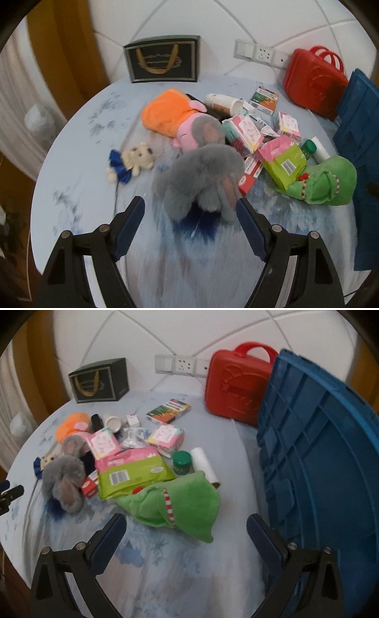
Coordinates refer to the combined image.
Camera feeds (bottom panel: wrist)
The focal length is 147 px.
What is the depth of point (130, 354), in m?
0.43
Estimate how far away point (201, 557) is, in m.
0.24
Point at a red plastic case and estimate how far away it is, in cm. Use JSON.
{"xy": [234, 383], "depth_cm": 35.5}
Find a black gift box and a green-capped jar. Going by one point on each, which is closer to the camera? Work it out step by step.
Black gift box: pixel (99, 381), depth ≈ 43.4 cm
Green-capped jar: pixel (182, 461), depth ≈ 31.3 cm
Depths: 31.3 < 43.4
Closer to the camera: green-capped jar
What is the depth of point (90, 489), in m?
0.28
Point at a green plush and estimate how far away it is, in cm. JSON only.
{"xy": [180, 507], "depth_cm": 20.4}
